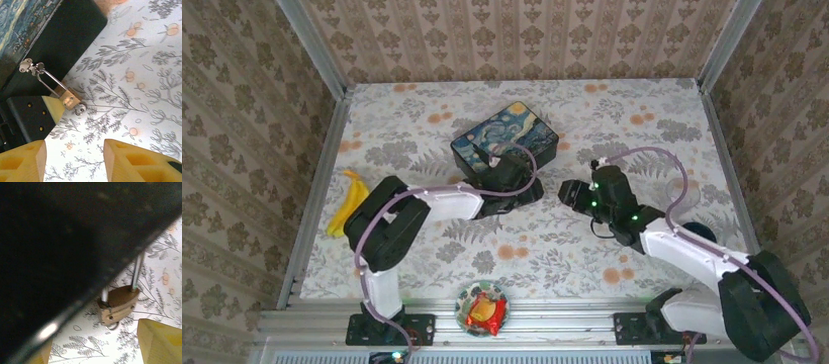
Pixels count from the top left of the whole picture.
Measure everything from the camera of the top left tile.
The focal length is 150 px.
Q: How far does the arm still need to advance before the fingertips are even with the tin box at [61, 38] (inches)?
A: 5.4 inches
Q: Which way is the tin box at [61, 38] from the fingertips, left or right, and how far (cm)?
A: 1.6 centimetres to the left
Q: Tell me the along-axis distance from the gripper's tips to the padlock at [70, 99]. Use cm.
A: 11.4 centimetres
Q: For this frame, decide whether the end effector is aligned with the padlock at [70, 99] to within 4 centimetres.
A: yes
